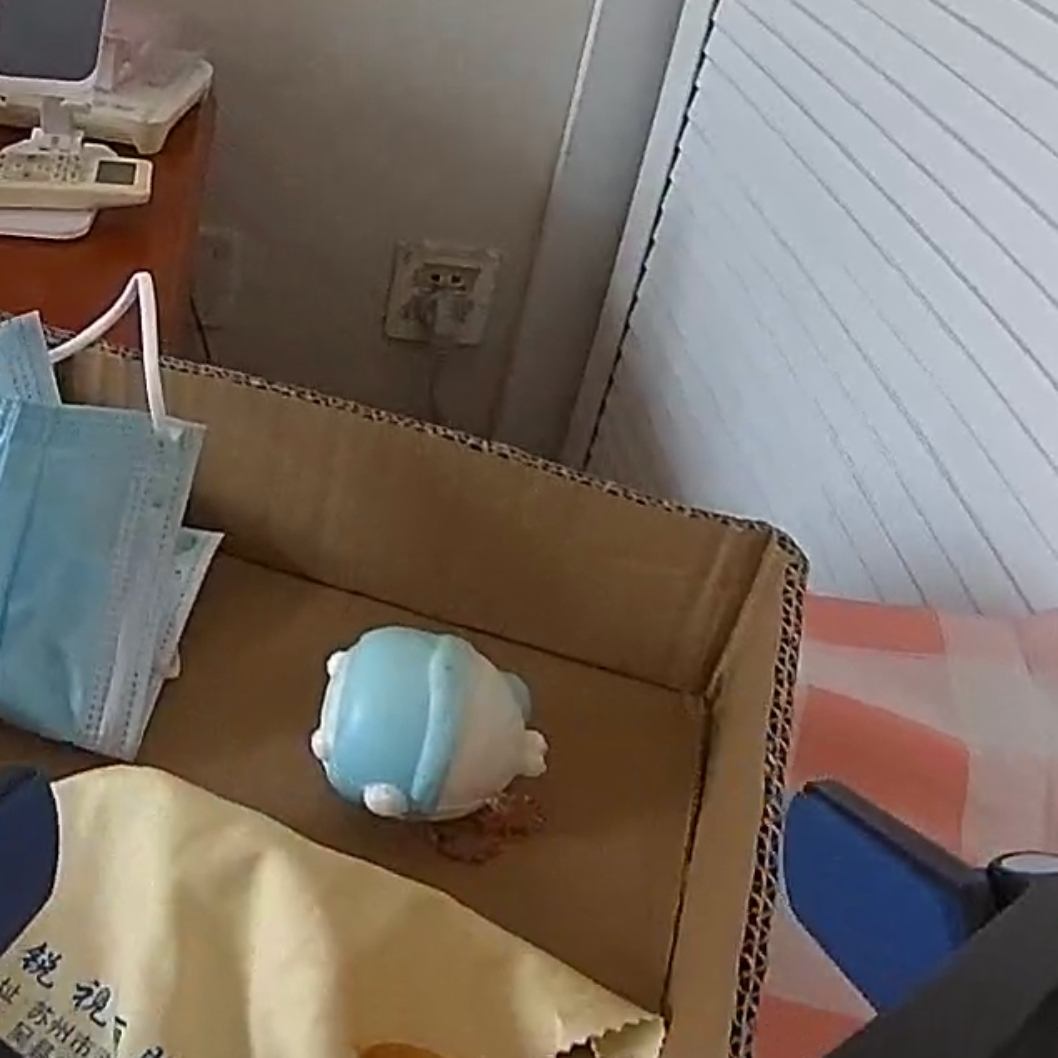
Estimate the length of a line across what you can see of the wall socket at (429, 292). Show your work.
Actual span ≈ 8.7 cm
Edge pixels: (389, 289), (494, 299)
Apparent span = √((494 − 389)² + (299 − 289)²) = 105 px
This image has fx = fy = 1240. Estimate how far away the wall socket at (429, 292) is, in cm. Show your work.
Depth = focal length × actual span / apparent span = 1240 × 8.7 / 105 = 102.7 cm
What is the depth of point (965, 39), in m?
0.500
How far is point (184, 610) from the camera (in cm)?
33.0
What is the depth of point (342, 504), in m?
0.346
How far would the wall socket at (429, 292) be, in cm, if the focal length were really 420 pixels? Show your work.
Depth = focal length × actual span / apparent span = 420 × 8.7 / 105 = 34.8 cm
